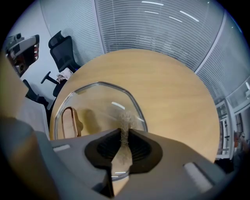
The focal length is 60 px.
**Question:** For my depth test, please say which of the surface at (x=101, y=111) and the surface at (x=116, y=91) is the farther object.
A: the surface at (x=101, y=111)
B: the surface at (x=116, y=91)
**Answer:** B: the surface at (x=116, y=91)

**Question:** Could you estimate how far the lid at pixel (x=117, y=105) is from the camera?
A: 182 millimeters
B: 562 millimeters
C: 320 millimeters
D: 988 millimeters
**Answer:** A: 182 millimeters

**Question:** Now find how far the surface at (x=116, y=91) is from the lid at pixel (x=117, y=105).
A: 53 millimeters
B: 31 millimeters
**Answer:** A: 53 millimeters

